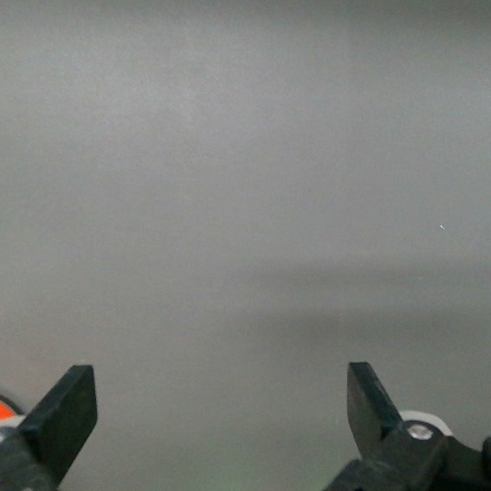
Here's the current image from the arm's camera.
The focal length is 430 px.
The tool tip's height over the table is 44 cm.
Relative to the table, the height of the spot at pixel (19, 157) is 0 cm.
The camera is 59 cm above the table.
